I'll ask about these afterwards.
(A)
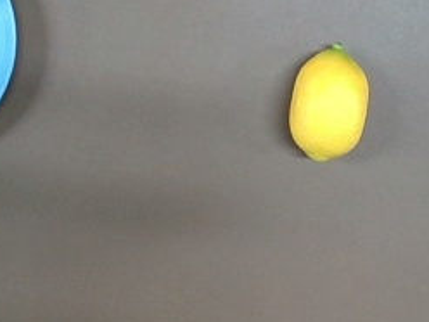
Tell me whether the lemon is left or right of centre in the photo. right
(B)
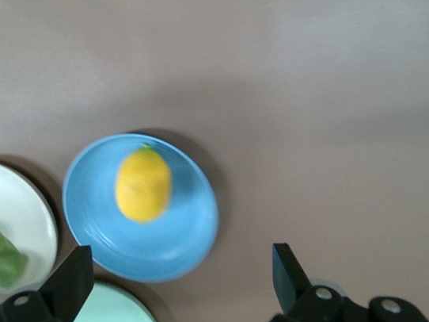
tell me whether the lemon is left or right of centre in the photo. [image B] left
